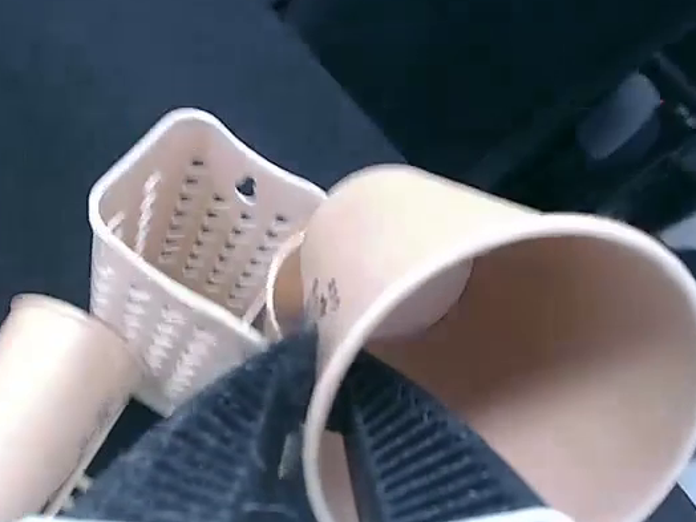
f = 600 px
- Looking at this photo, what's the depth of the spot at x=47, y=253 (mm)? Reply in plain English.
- Its depth is about 355 millimeters.
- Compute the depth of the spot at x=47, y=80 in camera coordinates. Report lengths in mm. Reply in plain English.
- It's roughly 401 millimeters from the lens.
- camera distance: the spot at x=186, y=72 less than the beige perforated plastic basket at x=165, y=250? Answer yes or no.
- No.
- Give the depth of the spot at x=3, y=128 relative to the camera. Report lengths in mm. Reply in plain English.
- I'd estimate 376 millimeters.
